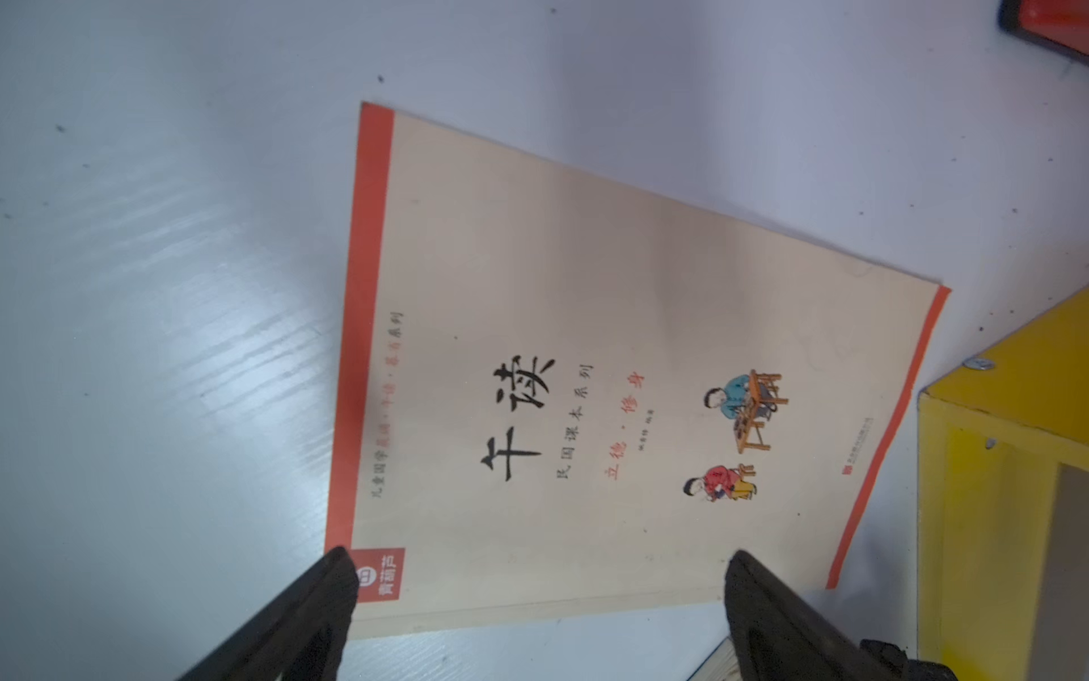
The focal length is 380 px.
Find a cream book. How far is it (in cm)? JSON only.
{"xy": [629, 377], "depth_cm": 14.7}
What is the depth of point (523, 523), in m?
0.148
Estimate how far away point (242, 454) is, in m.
0.113
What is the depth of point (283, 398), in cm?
11.3
